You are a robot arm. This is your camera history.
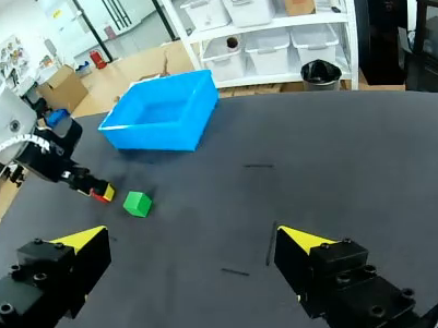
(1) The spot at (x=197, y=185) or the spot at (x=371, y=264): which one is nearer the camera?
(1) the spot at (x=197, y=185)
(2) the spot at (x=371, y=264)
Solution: 2
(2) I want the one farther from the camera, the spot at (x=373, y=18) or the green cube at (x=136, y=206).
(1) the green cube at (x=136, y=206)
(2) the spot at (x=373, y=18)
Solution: 2
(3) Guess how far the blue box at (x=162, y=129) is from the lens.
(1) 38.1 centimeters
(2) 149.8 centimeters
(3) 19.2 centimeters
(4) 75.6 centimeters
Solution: 1
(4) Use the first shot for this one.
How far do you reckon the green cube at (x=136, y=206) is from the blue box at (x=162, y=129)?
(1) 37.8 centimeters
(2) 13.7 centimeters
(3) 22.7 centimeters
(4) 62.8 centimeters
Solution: 2
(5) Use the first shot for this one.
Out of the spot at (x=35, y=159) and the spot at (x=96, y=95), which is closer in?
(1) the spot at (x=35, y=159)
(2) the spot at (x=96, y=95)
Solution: 1
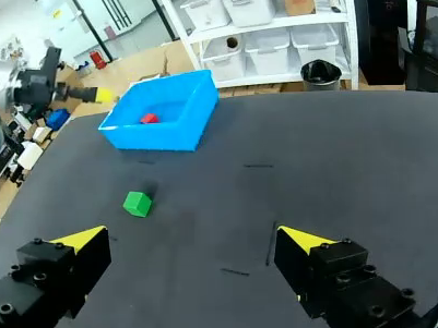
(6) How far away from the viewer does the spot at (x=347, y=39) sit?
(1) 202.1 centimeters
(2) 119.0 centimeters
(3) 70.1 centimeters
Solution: 2
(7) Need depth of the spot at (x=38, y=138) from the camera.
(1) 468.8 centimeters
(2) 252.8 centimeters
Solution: 2
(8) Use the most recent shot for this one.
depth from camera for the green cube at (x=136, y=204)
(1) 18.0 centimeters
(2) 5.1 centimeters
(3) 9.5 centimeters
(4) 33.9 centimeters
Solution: 4
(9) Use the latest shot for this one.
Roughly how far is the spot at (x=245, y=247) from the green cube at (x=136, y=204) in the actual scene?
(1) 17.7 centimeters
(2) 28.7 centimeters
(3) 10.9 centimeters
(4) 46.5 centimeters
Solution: 1
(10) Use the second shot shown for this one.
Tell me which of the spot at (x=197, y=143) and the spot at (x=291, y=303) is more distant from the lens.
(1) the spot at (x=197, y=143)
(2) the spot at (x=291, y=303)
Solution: 1
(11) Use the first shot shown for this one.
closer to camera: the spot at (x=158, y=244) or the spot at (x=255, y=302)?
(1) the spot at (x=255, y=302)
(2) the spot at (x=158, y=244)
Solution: 1
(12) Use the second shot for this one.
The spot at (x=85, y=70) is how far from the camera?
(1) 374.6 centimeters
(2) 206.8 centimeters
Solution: 1
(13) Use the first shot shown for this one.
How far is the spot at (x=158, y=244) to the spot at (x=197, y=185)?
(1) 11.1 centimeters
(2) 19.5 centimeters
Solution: 1
